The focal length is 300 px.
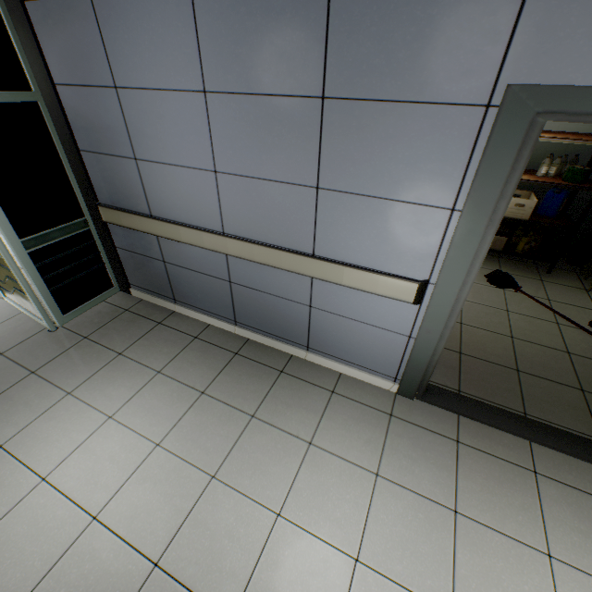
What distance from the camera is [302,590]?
1573mm

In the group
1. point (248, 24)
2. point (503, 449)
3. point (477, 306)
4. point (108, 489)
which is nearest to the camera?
point (248, 24)

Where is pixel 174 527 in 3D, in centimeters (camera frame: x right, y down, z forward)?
(-73, 139, 178)

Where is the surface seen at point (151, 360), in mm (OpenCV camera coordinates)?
(-1377, 612, 2816)

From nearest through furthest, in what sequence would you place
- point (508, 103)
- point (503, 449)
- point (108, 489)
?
point (508, 103), point (108, 489), point (503, 449)

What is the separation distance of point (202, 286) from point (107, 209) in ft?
3.82

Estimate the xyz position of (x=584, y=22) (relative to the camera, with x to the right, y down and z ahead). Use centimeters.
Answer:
(110, -104, 113)

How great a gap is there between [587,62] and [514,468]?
2.37 meters

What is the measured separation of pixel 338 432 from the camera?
2.28m

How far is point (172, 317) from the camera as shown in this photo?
332 centimetres

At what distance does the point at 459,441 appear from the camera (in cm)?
224

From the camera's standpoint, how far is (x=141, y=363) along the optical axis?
9.14 ft

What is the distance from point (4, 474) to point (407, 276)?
3021mm

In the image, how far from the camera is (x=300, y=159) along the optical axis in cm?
187

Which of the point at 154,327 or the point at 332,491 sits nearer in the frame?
the point at 332,491

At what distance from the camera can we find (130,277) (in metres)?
3.47

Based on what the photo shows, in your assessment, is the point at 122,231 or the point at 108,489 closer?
the point at 108,489

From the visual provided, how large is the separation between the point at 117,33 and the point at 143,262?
6.26ft

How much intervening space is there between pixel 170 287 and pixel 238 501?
2.19 meters

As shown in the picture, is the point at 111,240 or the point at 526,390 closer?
the point at 526,390

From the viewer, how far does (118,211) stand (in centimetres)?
283

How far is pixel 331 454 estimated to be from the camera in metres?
2.15

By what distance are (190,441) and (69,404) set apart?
1.10 metres
